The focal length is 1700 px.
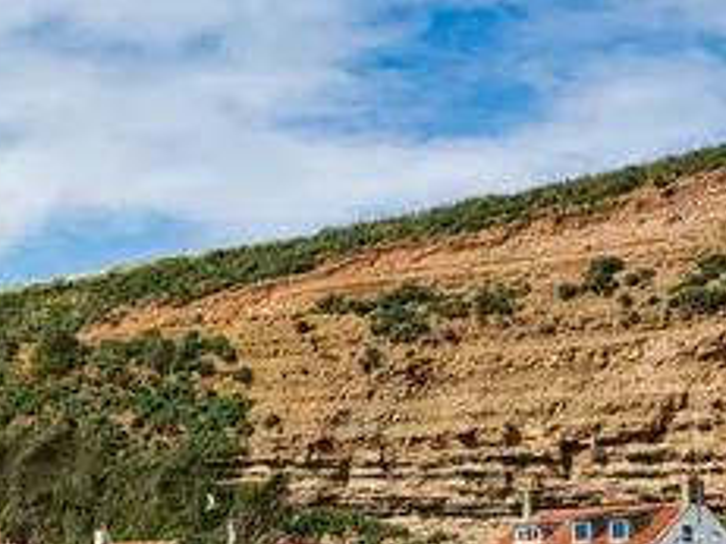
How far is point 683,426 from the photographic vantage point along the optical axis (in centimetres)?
7676

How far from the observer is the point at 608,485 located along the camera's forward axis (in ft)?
252

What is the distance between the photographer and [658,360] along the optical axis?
7999 cm

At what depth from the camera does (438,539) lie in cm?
7836

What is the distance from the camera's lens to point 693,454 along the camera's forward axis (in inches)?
2976

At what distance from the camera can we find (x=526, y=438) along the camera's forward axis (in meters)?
80.1

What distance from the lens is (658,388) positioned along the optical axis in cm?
7853

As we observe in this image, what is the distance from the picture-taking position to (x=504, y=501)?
7891 centimetres

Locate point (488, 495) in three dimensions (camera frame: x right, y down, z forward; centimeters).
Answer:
(583, 1041, 7931)

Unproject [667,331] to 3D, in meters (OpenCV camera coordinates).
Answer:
(14.30, 2.85, 81.16)

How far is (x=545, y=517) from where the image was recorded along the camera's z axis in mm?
65953
